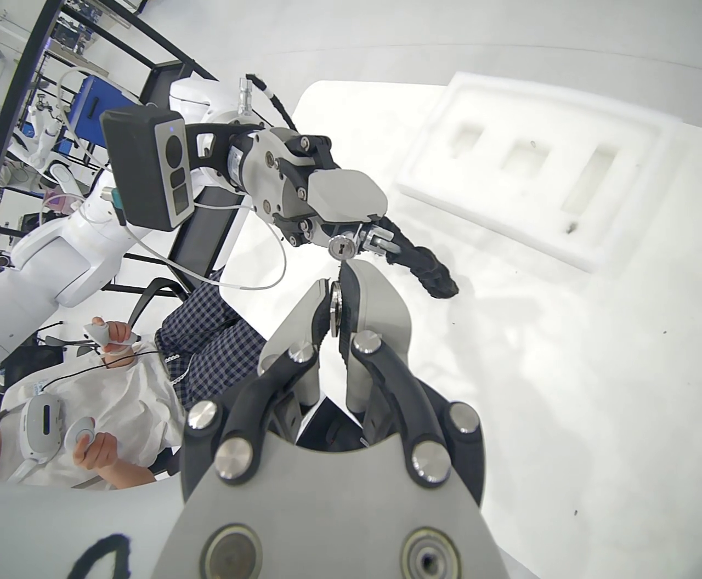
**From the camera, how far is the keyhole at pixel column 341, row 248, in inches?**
Depth: 7 inches.

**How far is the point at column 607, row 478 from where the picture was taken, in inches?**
I'd say 11 inches.

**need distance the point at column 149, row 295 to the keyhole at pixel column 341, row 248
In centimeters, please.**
Approximately 97 centimeters.

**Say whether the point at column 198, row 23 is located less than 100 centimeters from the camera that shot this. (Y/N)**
N

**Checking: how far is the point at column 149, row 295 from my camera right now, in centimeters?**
Close to 88 centimeters.

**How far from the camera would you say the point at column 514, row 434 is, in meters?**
Around 0.34 meters.

